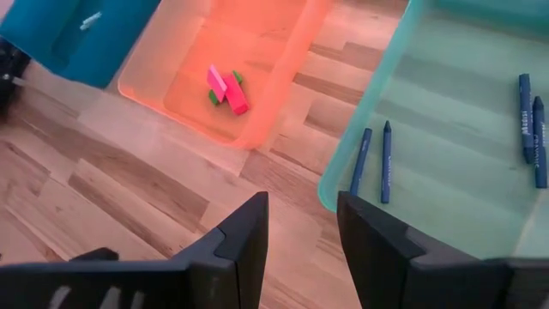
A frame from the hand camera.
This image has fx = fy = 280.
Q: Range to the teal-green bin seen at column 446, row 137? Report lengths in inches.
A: About 11.3 inches.
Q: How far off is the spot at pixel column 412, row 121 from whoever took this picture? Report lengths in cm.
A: About 29.9 centimeters.
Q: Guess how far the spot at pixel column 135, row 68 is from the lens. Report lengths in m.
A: About 0.343 meters.
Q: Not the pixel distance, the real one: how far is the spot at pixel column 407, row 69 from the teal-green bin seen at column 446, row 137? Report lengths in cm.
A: About 8.7 centimeters.
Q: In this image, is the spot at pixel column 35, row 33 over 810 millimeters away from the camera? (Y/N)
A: N.
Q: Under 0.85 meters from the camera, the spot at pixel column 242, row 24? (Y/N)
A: Y.
